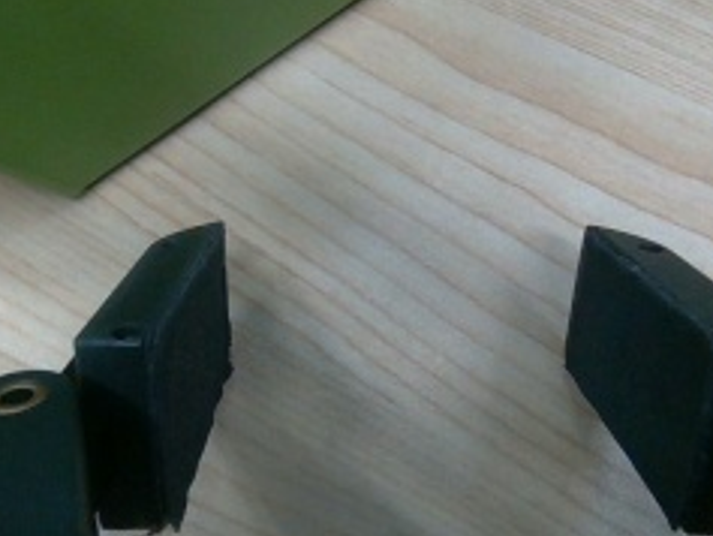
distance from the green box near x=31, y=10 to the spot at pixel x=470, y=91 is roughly 84 mm
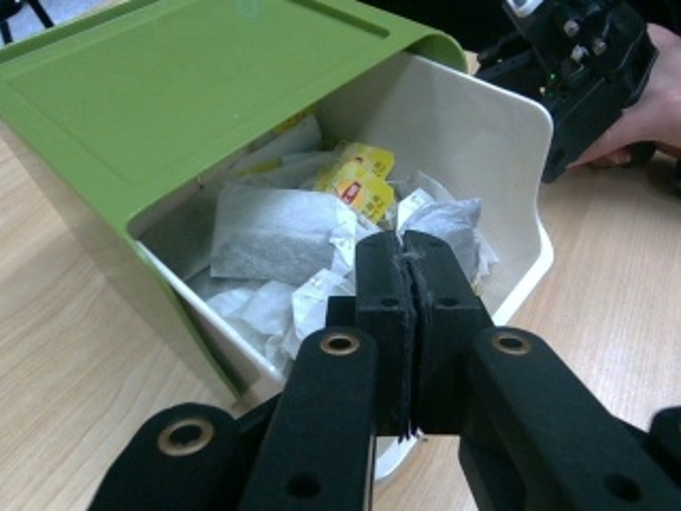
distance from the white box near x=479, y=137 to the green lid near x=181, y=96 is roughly 118 mm
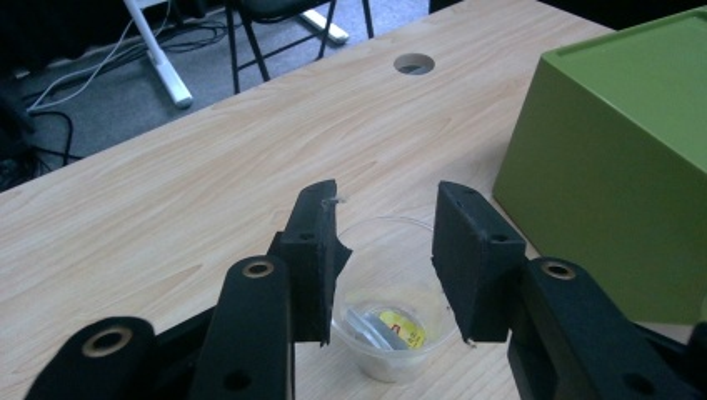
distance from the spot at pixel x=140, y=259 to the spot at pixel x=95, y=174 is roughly 129 mm
